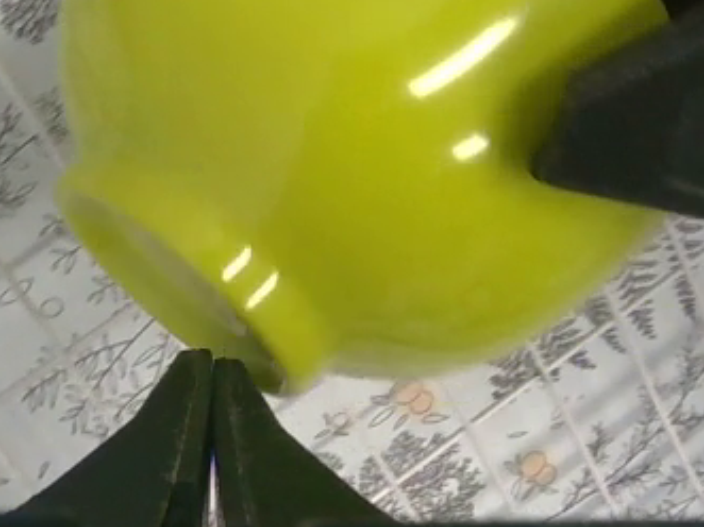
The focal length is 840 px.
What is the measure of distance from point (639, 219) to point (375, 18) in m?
0.05

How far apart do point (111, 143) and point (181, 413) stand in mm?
42

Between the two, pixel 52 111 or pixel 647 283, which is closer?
pixel 52 111

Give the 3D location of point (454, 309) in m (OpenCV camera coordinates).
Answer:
(0.014, 0.006, 0.121)

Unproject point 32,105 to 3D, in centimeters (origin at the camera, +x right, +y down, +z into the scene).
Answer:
(-8.7, -4.3, 21.8)

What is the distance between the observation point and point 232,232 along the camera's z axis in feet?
0.37

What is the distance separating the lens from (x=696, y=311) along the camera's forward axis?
31.9 centimetres

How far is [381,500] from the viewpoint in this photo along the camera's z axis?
11.31 inches

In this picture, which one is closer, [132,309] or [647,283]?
[132,309]

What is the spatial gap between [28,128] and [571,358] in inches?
7.73

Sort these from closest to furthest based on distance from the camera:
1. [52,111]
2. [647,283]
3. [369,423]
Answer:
1. [52,111]
2. [369,423]
3. [647,283]

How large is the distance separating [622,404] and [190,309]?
0.23 metres

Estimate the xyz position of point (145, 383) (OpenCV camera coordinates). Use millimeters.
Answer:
(-63, 36, 247)

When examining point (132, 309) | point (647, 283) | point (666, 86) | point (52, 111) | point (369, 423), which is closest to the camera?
point (666, 86)

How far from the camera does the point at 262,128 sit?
0.11m

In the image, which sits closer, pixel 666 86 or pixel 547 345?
pixel 666 86

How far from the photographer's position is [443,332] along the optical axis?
12.5 cm

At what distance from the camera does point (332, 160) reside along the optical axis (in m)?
0.11

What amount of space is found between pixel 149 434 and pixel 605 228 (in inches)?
2.75

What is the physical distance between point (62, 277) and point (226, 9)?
5.76 inches

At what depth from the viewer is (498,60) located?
10.4cm

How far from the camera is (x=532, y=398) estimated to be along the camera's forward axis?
301 mm

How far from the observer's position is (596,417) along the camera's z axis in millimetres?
313
